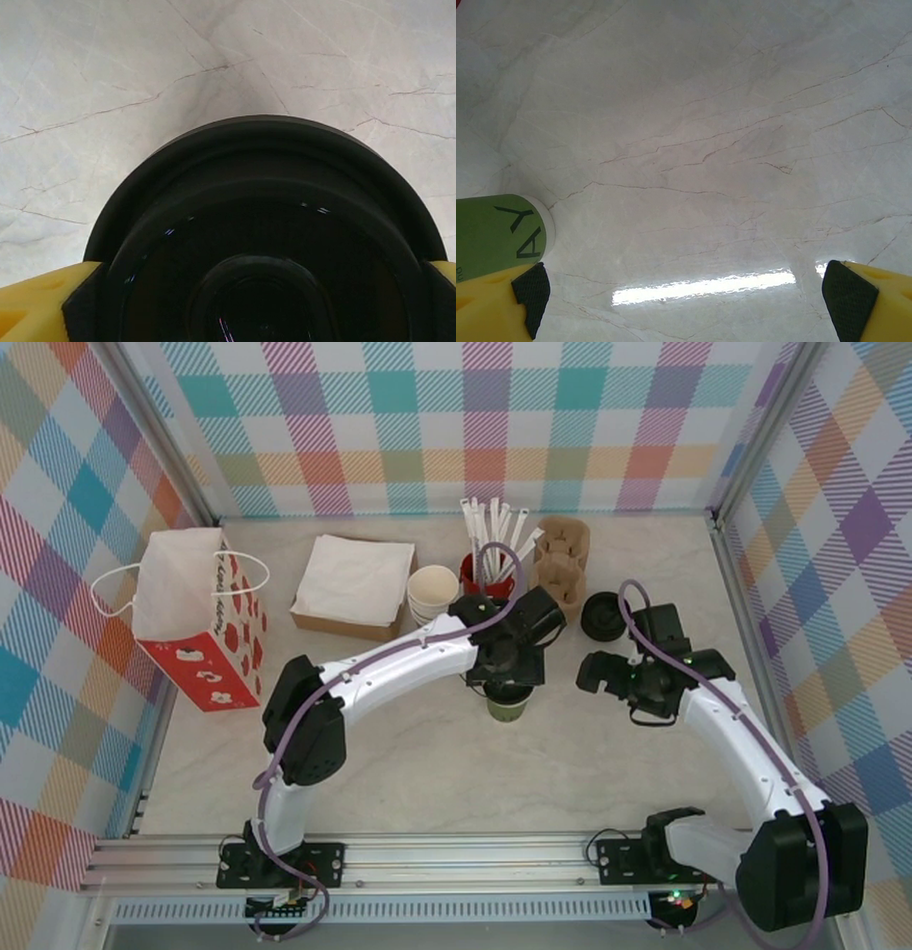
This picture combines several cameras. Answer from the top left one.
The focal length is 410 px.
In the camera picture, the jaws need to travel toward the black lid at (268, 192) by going up.
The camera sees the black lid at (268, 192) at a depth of 80 mm.
